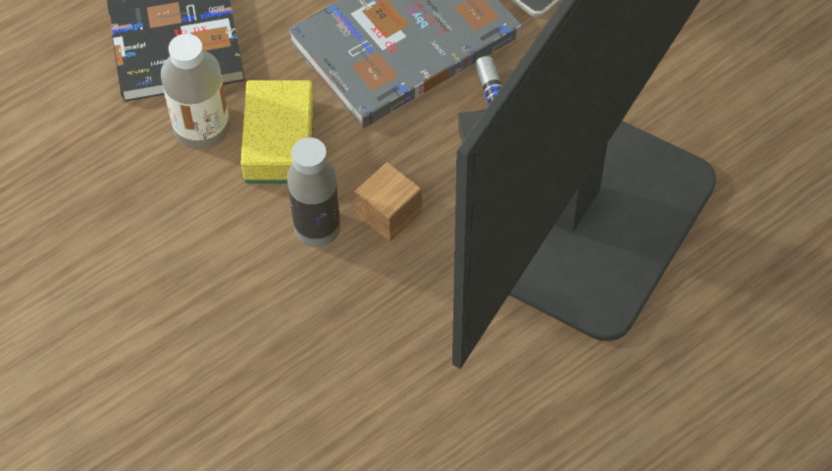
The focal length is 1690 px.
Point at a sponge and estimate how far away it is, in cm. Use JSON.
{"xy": [274, 128], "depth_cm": 159.9}
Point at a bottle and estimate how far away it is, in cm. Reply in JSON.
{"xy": [194, 93], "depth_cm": 155.4}
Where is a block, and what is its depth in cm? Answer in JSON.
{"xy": [389, 201], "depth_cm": 154.6}
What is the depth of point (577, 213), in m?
1.544
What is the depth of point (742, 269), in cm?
155.6
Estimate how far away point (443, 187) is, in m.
1.605
